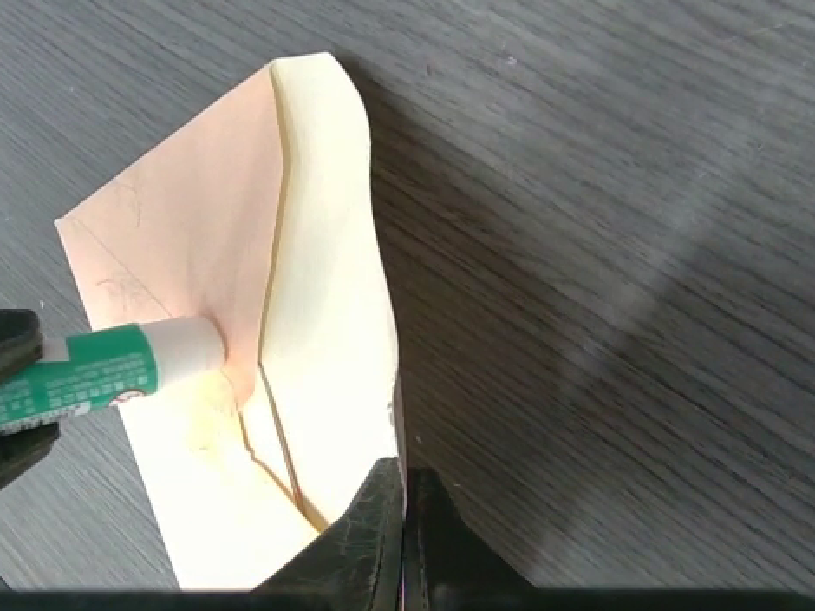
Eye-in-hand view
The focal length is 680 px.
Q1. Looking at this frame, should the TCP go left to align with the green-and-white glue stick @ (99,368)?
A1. Yes

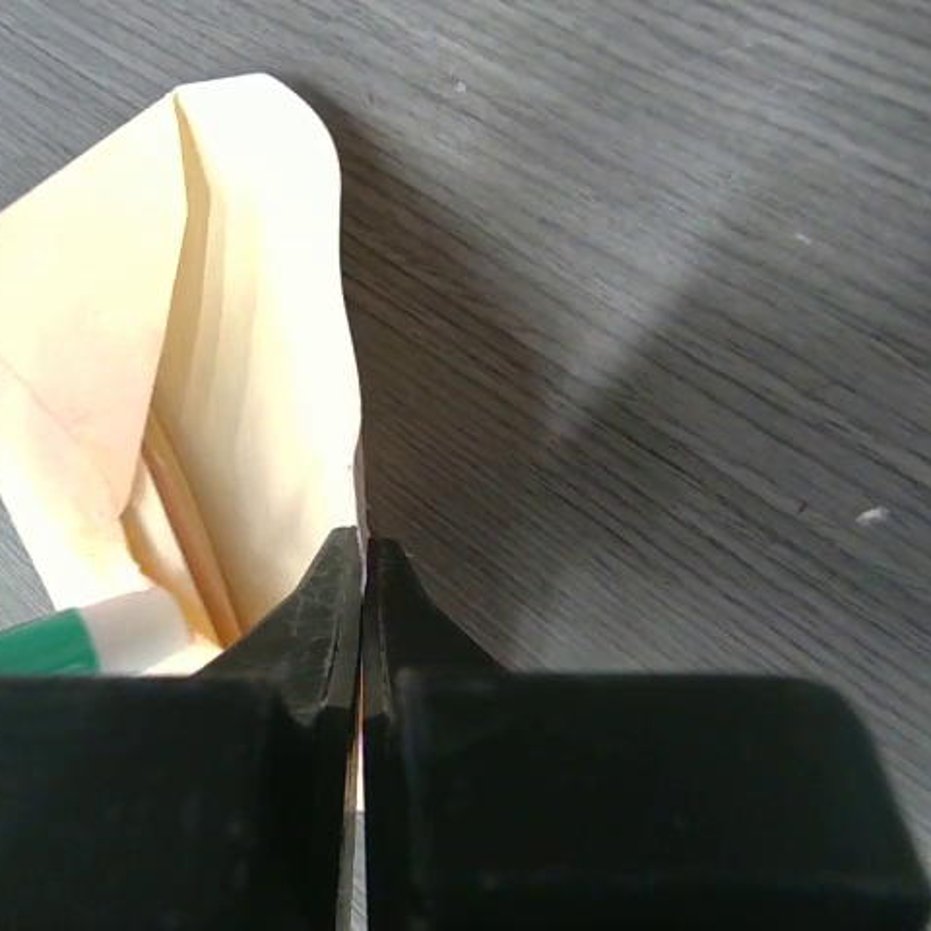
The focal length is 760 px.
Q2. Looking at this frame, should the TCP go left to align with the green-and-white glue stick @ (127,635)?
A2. Yes

